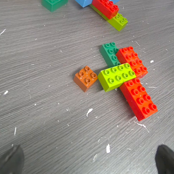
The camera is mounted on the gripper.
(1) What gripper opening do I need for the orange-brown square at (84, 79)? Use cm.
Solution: 3.7 cm
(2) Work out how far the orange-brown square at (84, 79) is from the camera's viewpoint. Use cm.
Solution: 24.4 cm
